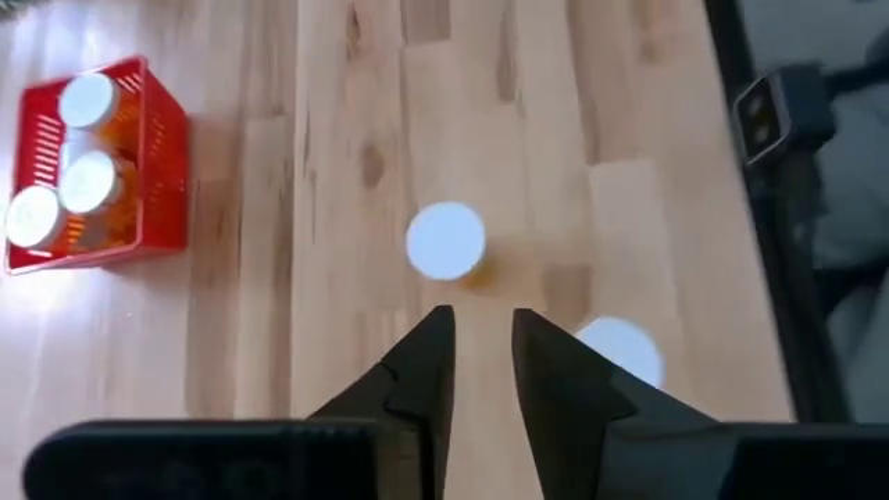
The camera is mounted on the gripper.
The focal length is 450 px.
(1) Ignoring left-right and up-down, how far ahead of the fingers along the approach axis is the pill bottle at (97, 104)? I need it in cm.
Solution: approximately 23.5 cm
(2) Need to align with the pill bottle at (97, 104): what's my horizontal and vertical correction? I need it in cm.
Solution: left: 25.9 cm, up: 4.7 cm
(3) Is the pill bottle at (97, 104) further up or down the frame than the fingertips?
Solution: up
